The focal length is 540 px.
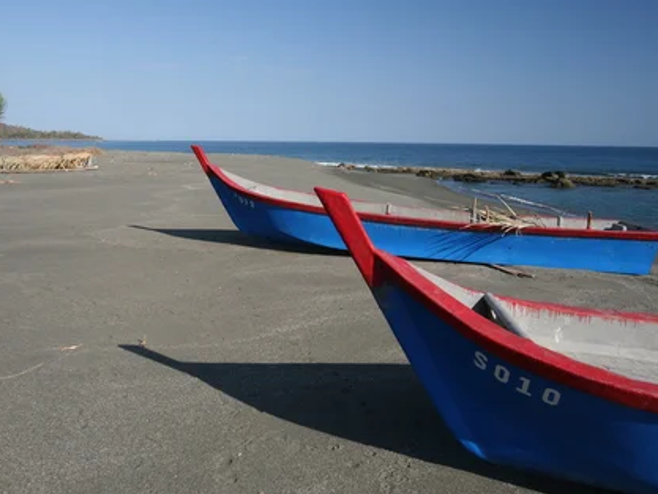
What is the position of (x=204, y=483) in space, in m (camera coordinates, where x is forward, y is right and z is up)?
(3.16, -0.73, -1.39)

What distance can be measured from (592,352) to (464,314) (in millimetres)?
1562

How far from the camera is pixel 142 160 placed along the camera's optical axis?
3332 cm

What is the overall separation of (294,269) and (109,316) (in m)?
3.04

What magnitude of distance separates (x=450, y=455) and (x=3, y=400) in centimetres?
329

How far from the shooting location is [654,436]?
8.39ft

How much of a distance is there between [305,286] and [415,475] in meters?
4.23

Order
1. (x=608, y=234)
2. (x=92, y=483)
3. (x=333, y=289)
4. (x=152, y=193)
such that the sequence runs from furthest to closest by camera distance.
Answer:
(x=152, y=193) → (x=608, y=234) → (x=333, y=289) → (x=92, y=483)

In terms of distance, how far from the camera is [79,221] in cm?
1133

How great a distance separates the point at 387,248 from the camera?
888 centimetres

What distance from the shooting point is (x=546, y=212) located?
61.4 feet

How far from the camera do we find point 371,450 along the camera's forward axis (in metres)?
3.53

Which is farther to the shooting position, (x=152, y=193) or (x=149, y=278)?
(x=152, y=193)

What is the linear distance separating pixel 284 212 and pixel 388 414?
5.58 m

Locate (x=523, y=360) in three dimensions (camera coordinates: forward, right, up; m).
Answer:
(2.68, 0.97, -0.57)

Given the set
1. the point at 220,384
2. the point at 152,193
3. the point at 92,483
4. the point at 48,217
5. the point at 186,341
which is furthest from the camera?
the point at 152,193

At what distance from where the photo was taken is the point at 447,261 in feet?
30.1

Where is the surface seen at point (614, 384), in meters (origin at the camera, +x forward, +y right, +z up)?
(2.51, 1.34, -0.64)

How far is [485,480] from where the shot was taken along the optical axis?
3.22 metres

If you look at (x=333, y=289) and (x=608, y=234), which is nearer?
(x=333, y=289)

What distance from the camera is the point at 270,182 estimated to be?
21.9 metres

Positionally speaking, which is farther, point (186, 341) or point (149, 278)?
point (149, 278)

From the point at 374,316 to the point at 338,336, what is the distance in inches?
30.6
